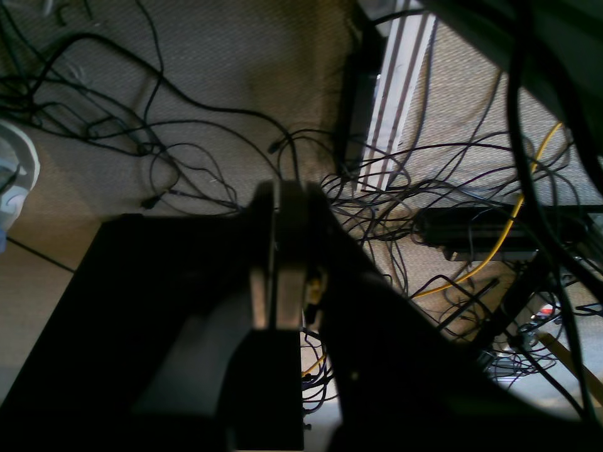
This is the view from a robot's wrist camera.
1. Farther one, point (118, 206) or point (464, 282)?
Point (464, 282) lies farther out.
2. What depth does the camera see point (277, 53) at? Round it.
Looks like 61 centimeters.
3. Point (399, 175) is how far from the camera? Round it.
Looks like 82 centimeters.
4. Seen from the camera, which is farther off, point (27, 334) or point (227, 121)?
It's point (27, 334).
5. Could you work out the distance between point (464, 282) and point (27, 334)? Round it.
It comes to 159 centimeters.
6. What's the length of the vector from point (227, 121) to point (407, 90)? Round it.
Around 35 centimeters.
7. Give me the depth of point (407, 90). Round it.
It's 63 centimeters away.
